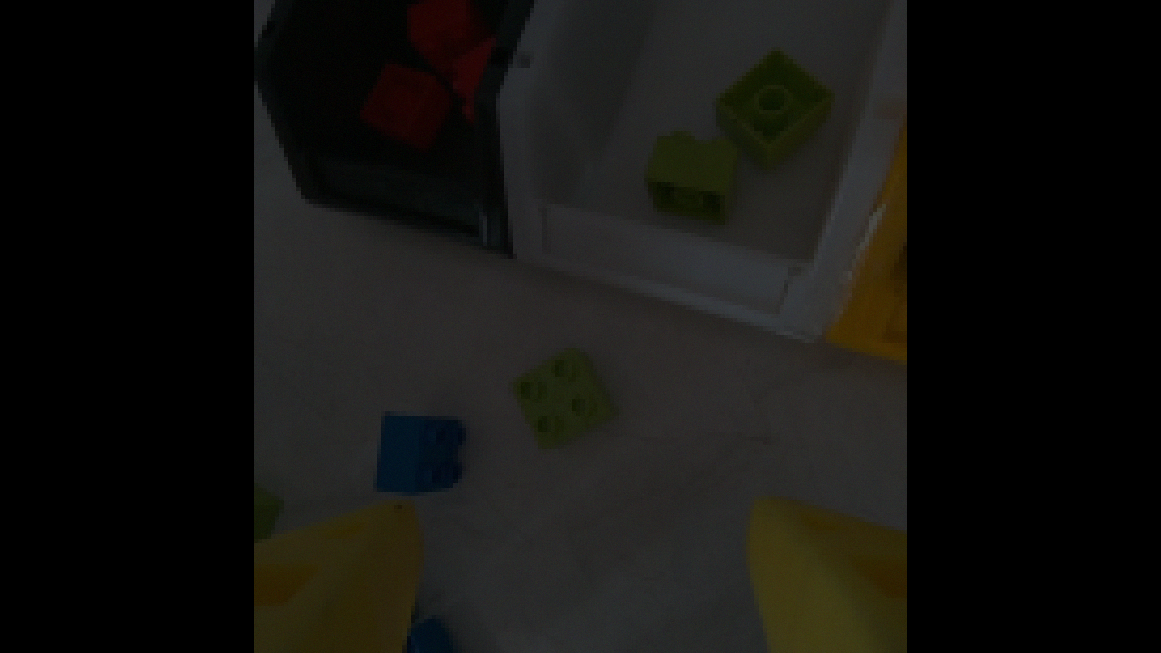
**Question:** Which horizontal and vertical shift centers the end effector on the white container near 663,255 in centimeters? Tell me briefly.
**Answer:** 3.0 centimetres right and 1.0 centimetres up in the tool frame.

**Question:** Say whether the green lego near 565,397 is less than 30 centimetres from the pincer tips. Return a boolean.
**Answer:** true

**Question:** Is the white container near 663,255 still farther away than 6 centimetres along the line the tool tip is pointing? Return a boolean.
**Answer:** true

